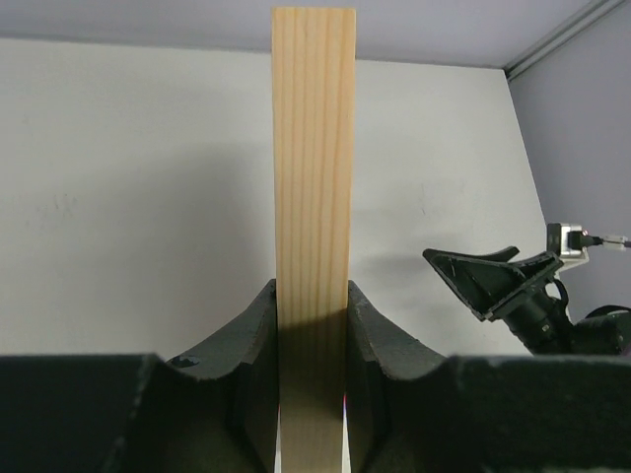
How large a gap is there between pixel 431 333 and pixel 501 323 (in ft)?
0.47

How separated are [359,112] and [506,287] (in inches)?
15.06

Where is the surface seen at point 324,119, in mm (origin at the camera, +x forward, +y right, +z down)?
(103, 2, -33)

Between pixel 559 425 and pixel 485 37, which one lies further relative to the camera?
pixel 485 37

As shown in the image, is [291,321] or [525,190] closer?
[291,321]

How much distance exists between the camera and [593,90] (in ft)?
2.29

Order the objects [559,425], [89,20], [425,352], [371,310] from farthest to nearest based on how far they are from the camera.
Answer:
[89,20] → [371,310] → [425,352] → [559,425]

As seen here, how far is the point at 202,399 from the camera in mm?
50

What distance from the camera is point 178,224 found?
52.2 centimetres

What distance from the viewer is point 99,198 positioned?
1.624 feet

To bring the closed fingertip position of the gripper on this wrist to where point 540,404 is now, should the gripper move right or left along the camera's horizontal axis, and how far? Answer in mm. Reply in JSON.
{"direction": "right", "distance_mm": 21}

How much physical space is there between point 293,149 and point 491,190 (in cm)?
70.7

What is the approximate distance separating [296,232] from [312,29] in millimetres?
52

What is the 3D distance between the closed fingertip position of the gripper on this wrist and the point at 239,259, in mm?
404

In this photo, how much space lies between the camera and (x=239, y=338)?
9.0cm

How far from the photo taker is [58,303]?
0.46 metres

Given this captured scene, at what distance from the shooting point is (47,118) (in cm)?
49.1

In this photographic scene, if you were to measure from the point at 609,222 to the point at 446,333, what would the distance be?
1.263 feet

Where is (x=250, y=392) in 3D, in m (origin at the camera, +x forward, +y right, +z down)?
(0.072, -0.012, 0.027)

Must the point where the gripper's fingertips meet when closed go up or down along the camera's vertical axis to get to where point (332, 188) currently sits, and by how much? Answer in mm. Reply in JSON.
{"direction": "up", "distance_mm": 33}

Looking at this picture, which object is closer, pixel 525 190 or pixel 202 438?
pixel 202 438

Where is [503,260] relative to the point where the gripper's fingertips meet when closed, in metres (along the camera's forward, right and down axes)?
(0.289, 0.213, -0.001)

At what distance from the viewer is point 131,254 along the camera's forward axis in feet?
1.63

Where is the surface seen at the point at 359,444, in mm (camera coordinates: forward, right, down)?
(88, 10, 45)

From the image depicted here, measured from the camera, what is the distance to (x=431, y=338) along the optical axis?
614 mm

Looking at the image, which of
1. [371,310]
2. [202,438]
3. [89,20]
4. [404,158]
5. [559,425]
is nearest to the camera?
[559,425]

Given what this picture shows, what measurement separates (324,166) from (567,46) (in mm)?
855
